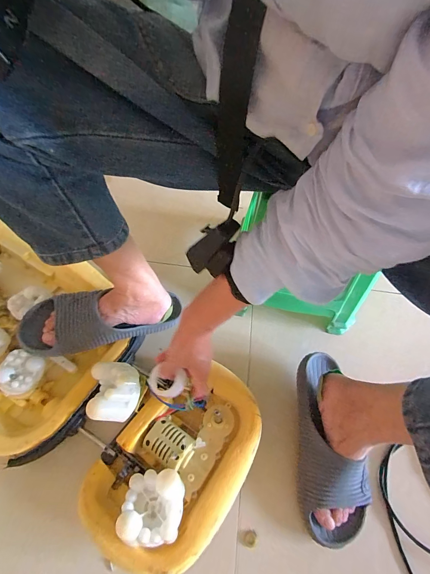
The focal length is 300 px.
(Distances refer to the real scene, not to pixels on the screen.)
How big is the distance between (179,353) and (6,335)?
1.248 ft

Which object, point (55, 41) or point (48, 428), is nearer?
point (55, 41)

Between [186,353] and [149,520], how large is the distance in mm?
235

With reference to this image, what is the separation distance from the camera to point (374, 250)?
22.2cm

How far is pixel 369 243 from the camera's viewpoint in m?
0.22

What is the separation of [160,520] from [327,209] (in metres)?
0.44

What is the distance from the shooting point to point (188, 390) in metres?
0.44

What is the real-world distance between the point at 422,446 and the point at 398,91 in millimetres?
316

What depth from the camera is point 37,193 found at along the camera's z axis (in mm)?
300

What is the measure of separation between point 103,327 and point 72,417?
0.15 meters

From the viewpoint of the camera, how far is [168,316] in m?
0.57

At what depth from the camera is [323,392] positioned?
47.6cm

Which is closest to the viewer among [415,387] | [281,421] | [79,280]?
[415,387]

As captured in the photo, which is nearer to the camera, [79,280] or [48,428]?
[48,428]

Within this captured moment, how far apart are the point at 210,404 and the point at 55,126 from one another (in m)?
0.44

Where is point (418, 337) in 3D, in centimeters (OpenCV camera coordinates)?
(44.9, 11.2, 65.3)

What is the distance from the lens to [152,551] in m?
0.38

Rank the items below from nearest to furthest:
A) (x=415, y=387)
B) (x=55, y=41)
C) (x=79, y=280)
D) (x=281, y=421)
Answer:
(x=55, y=41) < (x=415, y=387) < (x=281, y=421) < (x=79, y=280)

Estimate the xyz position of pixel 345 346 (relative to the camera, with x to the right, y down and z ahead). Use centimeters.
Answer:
(29.3, 13.3, 66.5)

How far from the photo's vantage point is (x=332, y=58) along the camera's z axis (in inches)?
8.01

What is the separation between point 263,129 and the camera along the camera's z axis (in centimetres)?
26.9

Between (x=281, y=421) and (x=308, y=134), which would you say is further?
(x=281, y=421)

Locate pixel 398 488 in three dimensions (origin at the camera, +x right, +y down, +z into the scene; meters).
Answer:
(0.316, 0.348, 0.510)
